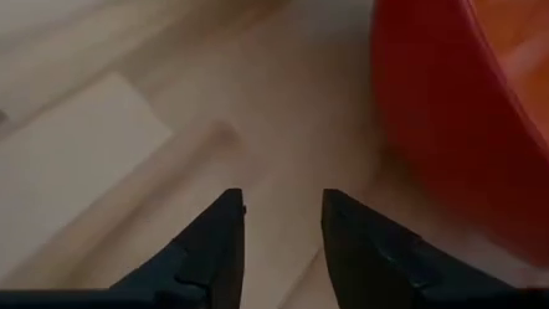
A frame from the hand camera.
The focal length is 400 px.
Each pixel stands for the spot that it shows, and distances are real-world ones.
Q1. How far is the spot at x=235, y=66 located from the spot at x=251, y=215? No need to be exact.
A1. ~81 mm

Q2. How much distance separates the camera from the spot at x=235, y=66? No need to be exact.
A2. ~217 mm

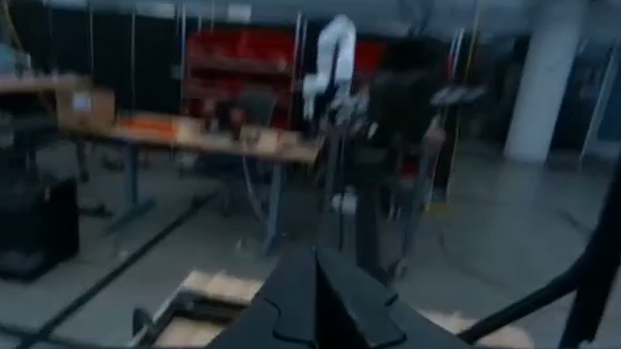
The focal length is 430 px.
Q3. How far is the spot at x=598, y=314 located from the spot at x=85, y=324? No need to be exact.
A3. ~2159 mm

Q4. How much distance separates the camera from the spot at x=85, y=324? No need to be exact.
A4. ~2047 mm

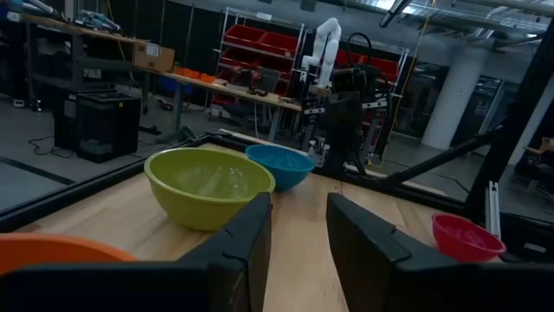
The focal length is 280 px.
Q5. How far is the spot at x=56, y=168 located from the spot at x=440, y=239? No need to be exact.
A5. ~2593 mm

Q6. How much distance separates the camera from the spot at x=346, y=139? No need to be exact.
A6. ~723 mm

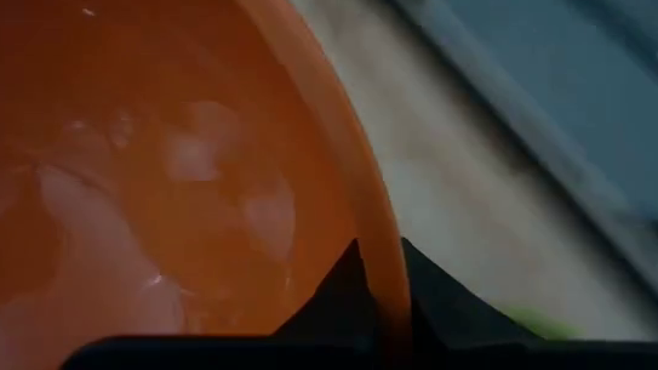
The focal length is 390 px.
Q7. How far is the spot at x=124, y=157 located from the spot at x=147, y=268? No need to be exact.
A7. ~45 mm

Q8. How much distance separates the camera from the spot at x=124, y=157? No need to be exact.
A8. ~152 mm

